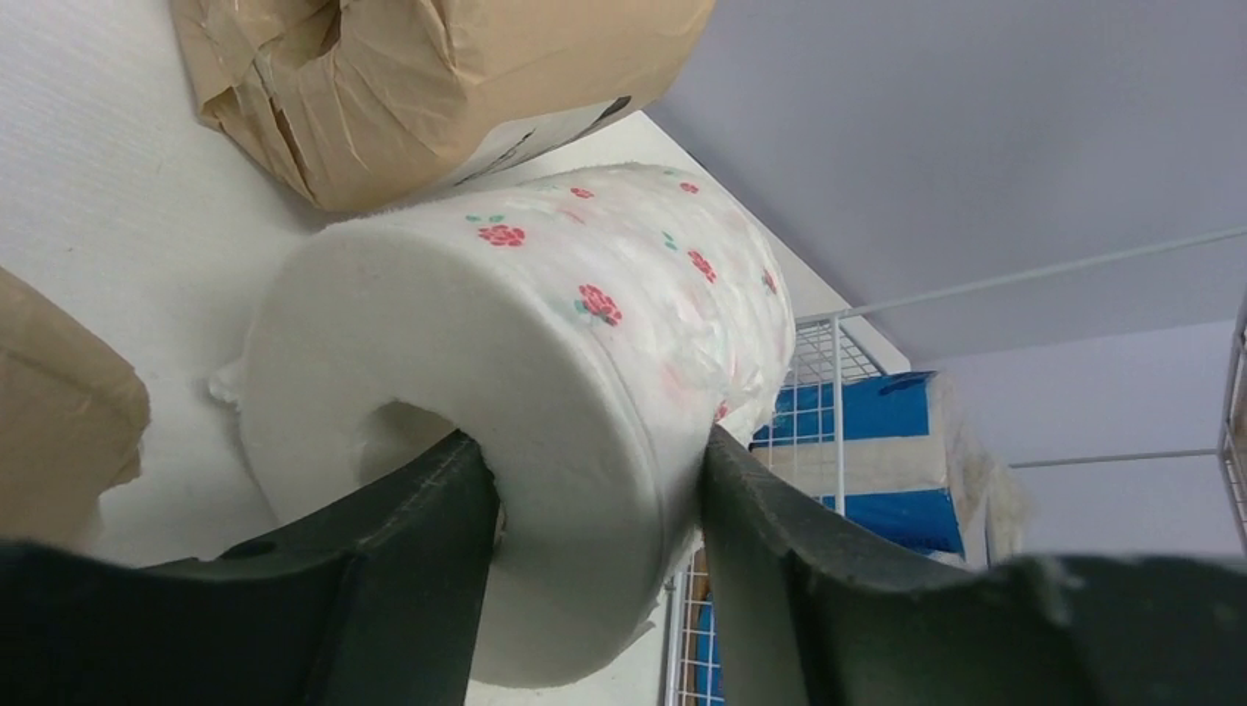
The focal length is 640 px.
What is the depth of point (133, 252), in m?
0.151
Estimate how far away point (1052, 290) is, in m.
0.593
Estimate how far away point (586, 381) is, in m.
0.104
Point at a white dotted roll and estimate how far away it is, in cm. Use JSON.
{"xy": [588, 331], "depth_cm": 10.7}
